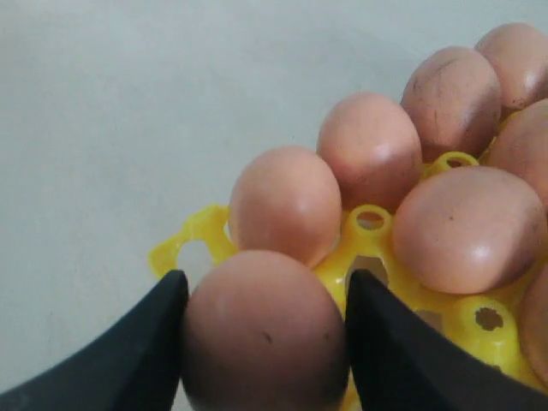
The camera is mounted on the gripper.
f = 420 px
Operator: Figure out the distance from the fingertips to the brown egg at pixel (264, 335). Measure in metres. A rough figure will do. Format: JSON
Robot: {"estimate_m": 0.03}
